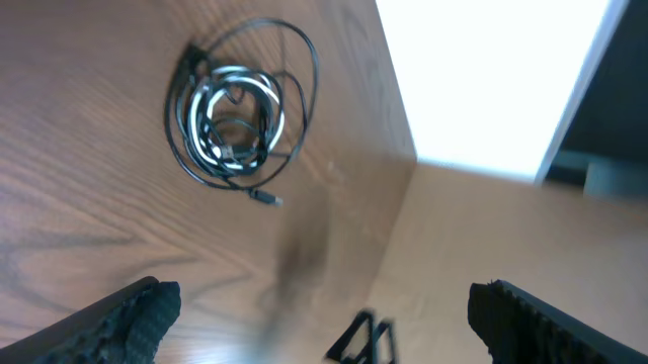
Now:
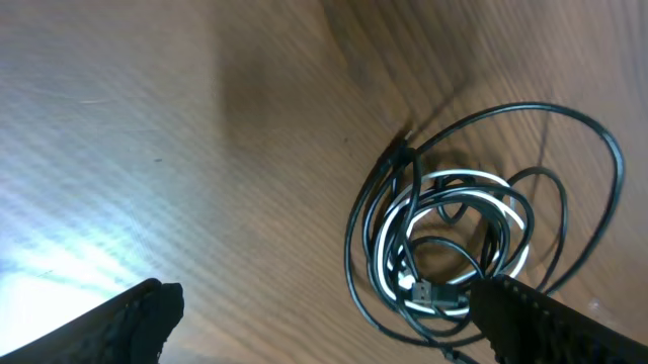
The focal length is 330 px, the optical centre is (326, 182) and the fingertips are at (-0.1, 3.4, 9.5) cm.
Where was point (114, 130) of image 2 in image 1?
out of view
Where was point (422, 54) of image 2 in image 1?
out of view
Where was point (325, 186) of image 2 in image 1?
[142, 82]
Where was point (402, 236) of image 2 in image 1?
[206, 115]
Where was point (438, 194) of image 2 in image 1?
[225, 80]
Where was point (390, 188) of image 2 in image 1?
[190, 83]
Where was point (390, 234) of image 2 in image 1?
[198, 113]
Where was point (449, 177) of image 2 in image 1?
[229, 71]
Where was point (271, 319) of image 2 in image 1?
[118, 194]
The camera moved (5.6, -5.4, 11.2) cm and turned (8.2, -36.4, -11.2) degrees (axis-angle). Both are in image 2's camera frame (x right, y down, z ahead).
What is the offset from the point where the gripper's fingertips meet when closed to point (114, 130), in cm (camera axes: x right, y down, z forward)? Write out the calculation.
Match in image 1: out of view, so can't triangulate
Estimated depth ≈ 16.4 cm
Right of the camera = (x - centre x) × depth / focal length = (114 - 326) × 16.4 / 330 = -10.5 cm
Down from the camera = (y - centre y) × depth / focal length = (130 - 182) × 16.4 / 330 = -2.6 cm
Offset = (right, down, depth) - fingertips = (-10.5, -2.6, 16.4) - (-0.1, 3.4, 9.5) = (-10.4, -6.0, 6.9) cm
Between the fingers? no
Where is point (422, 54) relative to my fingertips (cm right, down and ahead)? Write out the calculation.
Match in image 1: out of view, so can't triangulate
Estimated depth ≈ 21.1 cm
Right of the camera = (x - centre x) × depth / focal length = (422 - 326) × 21.1 / 330 = 6.1 cm
Down from the camera = (y - centre y) × depth / focal length = (54 - 182) × 21.1 / 330 = -8.2 cm
Offset = (right, down, depth) - fingertips = (6.1, -8.2, 21.1) - (-0.1, 3.4, 9.5) = (6.2, -11.6, 11.6) cm
Between the fingers? no
